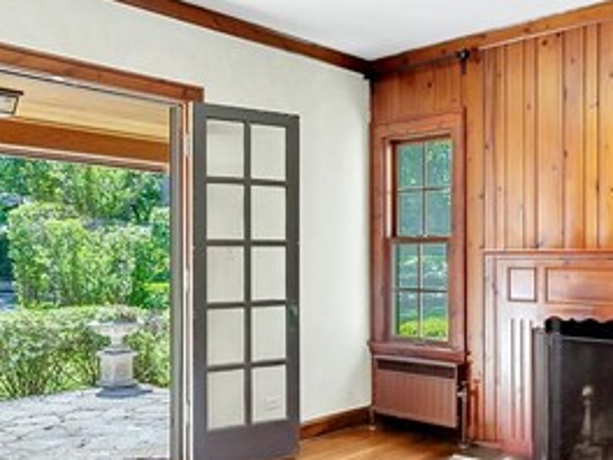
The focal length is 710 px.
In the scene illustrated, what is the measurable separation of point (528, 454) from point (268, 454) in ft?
5.49

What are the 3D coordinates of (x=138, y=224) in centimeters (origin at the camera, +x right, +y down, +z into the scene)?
(-211, -5, 945)

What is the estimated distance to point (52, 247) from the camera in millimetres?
8873

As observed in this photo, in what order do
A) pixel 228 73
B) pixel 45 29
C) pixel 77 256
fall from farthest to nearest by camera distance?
pixel 77 256
pixel 228 73
pixel 45 29

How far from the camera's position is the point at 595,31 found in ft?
13.7

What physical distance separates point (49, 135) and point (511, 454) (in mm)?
5043

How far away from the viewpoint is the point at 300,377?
16.2 ft

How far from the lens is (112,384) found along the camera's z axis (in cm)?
798

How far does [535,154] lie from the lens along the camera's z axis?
447 centimetres

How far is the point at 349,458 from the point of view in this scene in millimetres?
4515

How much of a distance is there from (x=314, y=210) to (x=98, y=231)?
186 inches

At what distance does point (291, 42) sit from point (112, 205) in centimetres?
507

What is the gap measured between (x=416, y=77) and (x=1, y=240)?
5.95m

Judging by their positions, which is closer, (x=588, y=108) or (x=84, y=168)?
(x=588, y=108)

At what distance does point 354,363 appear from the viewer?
533cm

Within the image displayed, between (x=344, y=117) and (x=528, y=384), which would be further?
(x=344, y=117)

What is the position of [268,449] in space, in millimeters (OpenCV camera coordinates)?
(-230, 1406, 4498)

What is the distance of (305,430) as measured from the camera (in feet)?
16.4

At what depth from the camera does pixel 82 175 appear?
932cm

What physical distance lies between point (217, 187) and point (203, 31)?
37.8 inches

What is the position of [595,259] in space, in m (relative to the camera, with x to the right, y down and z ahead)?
(1.68, 0.17, 3.91)

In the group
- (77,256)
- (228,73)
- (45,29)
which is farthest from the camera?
(77,256)

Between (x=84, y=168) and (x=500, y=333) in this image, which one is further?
(x=84, y=168)
